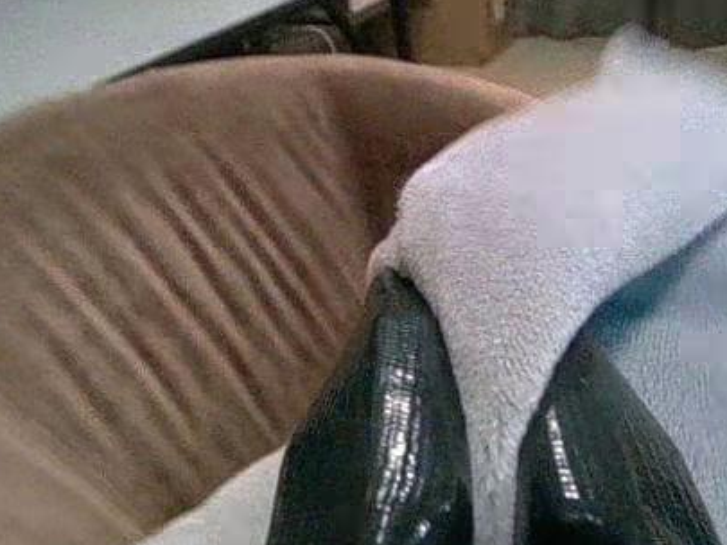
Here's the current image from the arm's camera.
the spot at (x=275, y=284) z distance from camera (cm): 67.6
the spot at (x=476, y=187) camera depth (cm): 9.1
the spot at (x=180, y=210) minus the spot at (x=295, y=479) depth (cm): 56.4
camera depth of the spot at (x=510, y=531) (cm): 6.3
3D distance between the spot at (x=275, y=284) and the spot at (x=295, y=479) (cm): 61.6
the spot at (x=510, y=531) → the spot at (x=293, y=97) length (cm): 68.6
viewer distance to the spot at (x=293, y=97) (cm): 71.6
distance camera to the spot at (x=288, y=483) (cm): 6.4
